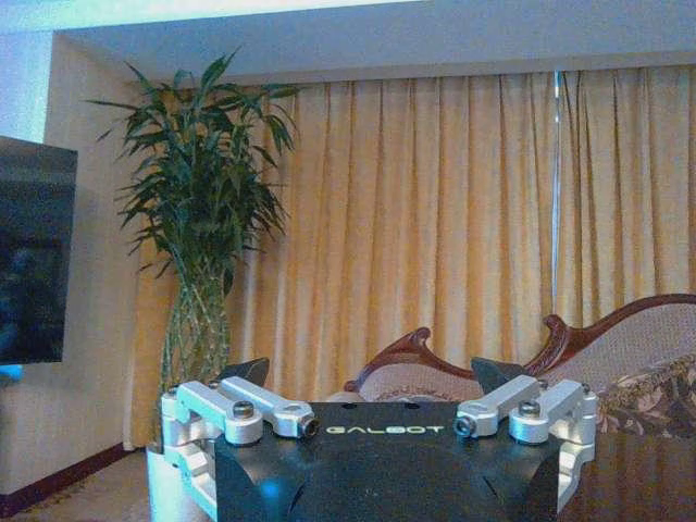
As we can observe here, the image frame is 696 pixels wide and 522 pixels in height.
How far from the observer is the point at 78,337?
7.506 ft

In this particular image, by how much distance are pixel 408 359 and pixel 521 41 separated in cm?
162.7

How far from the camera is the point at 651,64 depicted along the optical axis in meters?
2.31

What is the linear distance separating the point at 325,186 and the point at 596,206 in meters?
1.54

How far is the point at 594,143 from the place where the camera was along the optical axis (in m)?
2.40

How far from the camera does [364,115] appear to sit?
8.549 feet

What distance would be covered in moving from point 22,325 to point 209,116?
1.23 m

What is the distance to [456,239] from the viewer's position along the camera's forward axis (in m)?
2.45

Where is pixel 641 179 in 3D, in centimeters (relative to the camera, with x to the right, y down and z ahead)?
(160.4, -47.9, 234.3)

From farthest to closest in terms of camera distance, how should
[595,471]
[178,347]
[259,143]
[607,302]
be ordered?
[259,143], [607,302], [178,347], [595,471]

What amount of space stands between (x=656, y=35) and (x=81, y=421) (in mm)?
3498

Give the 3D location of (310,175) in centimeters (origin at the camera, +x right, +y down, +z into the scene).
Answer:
(-24.4, -55.9, 262.5)

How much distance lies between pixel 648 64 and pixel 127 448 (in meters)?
3.75

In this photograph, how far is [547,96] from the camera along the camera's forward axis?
7.985ft

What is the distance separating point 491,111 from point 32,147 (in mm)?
2314

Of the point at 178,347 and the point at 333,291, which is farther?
the point at 333,291

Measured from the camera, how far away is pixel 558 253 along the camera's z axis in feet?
7.67

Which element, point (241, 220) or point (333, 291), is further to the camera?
point (333, 291)

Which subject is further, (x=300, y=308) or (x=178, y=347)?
(x=300, y=308)

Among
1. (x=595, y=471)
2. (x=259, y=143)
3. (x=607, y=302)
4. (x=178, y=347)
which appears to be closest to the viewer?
(x=595, y=471)

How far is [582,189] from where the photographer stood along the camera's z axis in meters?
2.37

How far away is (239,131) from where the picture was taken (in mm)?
2104

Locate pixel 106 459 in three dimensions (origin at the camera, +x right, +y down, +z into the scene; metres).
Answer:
(-1.423, 1.122, 2.470)
